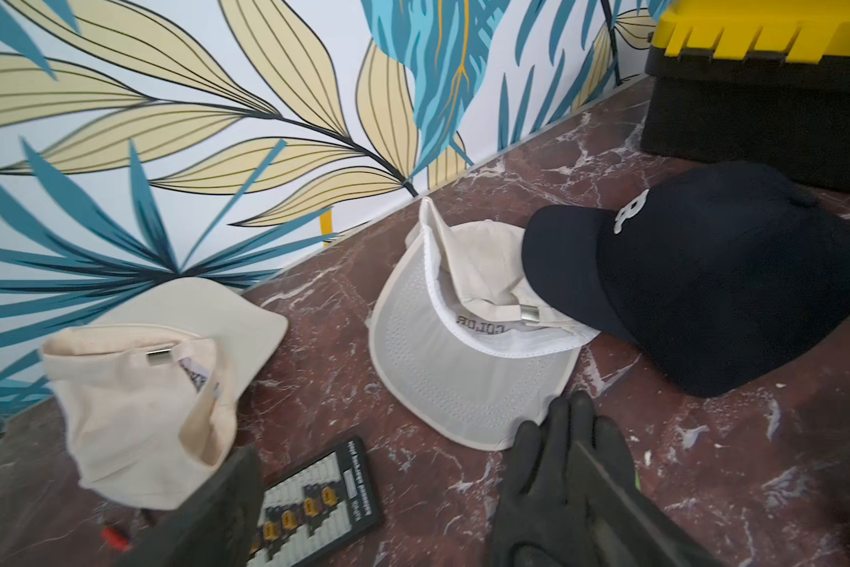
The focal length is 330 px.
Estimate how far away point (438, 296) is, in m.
0.320
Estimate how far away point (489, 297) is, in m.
0.345
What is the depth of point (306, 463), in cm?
29.6
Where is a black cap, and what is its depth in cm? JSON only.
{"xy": [729, 273], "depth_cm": 23.1}
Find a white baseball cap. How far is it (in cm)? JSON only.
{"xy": [149, 374], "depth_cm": 35.7}
